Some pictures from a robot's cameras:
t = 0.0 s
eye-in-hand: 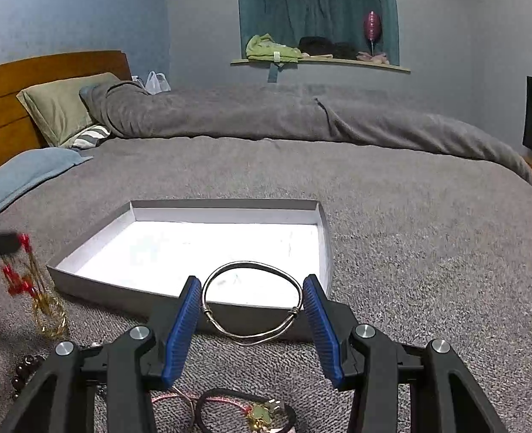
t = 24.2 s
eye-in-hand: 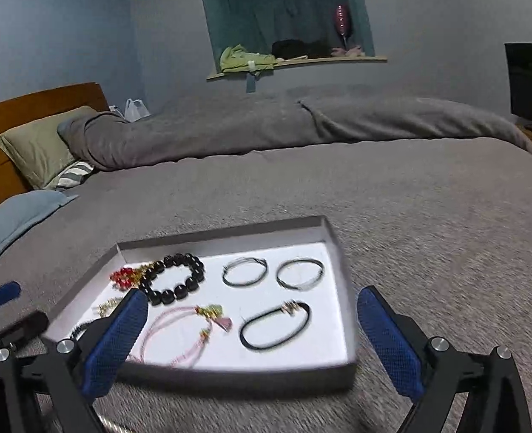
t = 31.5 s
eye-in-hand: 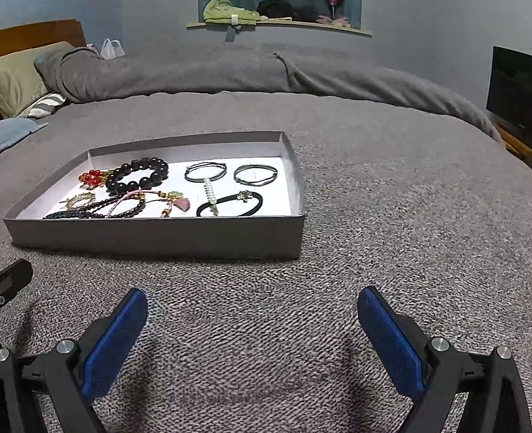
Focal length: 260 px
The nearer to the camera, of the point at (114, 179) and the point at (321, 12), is the point at (114, 179).
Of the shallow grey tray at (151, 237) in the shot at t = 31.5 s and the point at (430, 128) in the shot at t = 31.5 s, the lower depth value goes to the shallow grey tray at (151, 237) in the shot at t = 31.5 s.
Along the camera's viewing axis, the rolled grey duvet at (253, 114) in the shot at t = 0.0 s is 82 centimeters out.
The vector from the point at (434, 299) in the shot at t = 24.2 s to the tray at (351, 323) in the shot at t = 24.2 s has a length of 9 centimeters.
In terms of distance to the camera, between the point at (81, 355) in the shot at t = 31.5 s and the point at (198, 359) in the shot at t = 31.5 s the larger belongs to the point at (198, 359) in the shot at t = 31.5 s.
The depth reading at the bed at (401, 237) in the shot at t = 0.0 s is 30 centimeters.
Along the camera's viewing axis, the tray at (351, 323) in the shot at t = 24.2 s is 17 centimeters out.
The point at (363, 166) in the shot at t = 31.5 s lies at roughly 31 centimeters from the camera.
